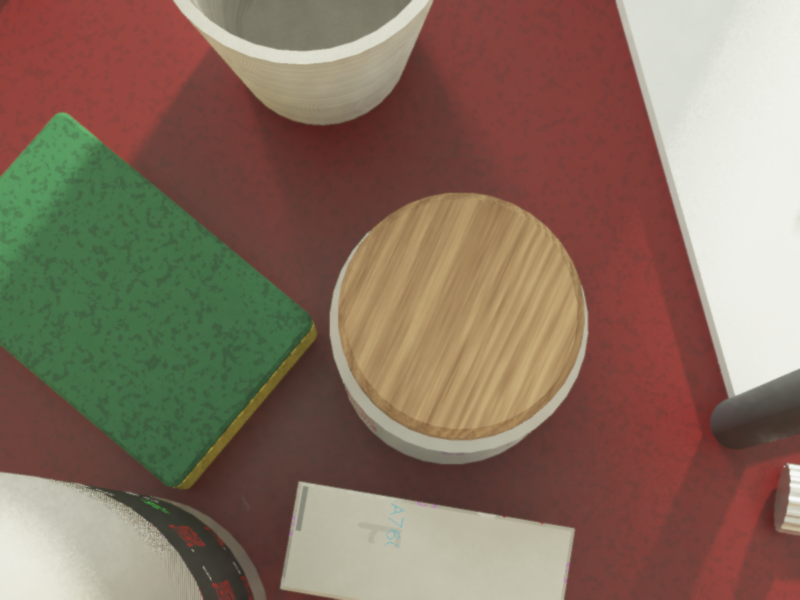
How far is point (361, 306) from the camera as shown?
16.57 inches

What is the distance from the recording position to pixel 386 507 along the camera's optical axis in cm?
42.4

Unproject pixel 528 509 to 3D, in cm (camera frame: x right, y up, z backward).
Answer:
(3.7, -6.0, -50.8)

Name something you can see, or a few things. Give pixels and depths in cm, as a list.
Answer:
- box [418,551]: 42.3 cm

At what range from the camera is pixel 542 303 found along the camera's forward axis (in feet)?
1.381

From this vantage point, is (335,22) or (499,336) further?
(335,22)

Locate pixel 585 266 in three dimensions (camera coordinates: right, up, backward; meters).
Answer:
(0.054, 0.010, -0.517)

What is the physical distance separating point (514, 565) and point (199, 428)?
103 mm

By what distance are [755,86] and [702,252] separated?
0.051 meters

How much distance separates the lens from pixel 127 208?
0.488 metres

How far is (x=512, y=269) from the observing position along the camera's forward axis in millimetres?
422

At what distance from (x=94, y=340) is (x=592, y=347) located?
0.464 ft

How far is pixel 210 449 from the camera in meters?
0.487

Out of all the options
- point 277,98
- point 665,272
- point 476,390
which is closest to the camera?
point 476,390

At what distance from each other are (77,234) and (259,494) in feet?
0.295

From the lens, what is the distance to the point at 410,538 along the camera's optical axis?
42.3 cm

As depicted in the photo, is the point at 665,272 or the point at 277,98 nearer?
the point at 277,98

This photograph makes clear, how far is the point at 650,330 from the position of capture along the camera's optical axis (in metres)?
0.515
